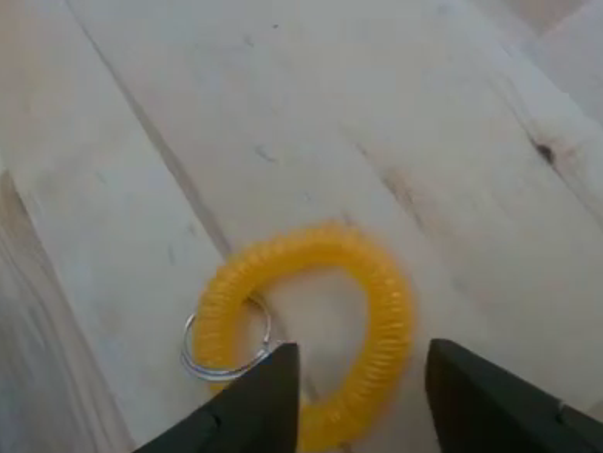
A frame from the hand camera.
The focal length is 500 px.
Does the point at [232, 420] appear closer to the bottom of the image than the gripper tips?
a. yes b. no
a

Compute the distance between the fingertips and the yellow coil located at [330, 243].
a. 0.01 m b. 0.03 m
b

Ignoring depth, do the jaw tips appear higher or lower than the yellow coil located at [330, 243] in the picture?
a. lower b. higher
a

